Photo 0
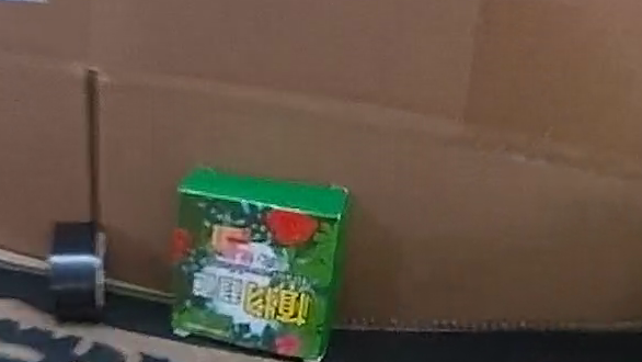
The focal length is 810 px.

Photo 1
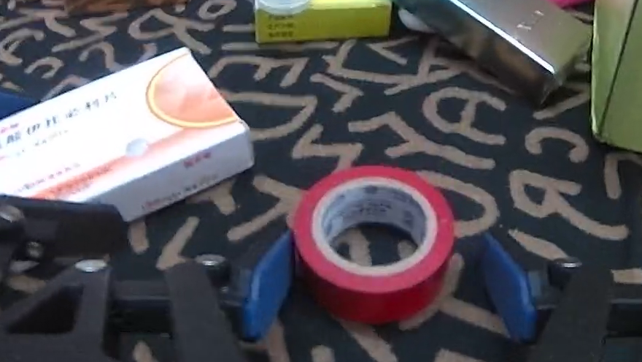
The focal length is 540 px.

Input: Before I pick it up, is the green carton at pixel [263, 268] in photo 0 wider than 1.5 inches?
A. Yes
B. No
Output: A. Yes
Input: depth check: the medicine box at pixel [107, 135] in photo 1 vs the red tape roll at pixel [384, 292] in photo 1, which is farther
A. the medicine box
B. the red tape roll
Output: A. the medicine box
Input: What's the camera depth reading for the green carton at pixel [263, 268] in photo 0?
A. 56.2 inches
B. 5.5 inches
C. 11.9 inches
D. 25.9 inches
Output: C. 11.9 inches
